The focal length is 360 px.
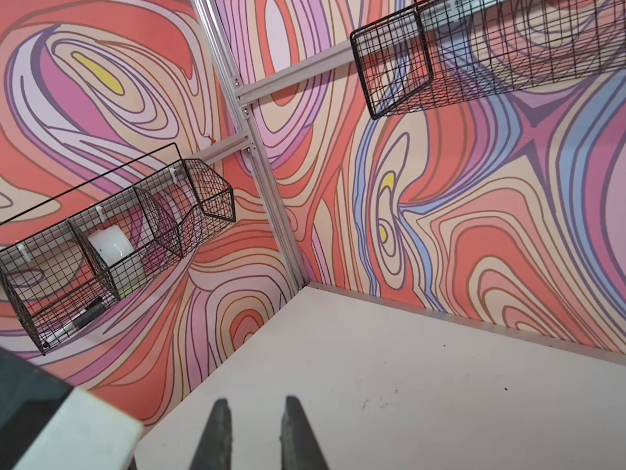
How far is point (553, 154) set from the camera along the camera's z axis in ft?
1.651

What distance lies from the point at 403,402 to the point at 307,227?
0.418 metres

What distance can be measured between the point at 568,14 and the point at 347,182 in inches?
15.11

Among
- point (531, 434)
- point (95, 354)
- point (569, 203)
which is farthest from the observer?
point (95, 354)

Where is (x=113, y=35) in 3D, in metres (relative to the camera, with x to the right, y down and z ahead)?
(-0.373, -0.352, 0.594)

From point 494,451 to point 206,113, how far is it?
70.8 cm

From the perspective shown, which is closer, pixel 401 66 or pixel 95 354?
pixel 401 66

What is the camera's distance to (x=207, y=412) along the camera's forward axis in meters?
0.626

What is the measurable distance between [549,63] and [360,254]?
0.436 meters

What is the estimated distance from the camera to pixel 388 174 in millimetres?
663

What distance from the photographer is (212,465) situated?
0.070 meters

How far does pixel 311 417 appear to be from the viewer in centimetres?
56.4

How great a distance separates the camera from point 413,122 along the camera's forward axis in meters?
0.594

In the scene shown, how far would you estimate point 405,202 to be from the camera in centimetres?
66.8

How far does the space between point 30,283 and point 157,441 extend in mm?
330

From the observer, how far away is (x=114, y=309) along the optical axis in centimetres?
62.8

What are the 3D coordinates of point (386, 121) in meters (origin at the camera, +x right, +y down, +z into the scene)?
(0.117, -0.181, 0.621)

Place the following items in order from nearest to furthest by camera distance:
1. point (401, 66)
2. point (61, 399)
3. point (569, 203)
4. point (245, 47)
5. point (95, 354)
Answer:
point (61, 399) → point (569, 203) → point (401, 66) → point (95, 354) → point (245, 47)

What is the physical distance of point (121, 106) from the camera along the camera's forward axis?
0.610m

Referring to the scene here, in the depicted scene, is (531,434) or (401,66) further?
(401,66)

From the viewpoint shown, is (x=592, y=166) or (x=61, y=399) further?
(x=592, y=166)

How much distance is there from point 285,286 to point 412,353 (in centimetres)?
38.6

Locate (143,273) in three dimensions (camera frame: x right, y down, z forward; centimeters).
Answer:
(-26.1, 5.4, 51.0)
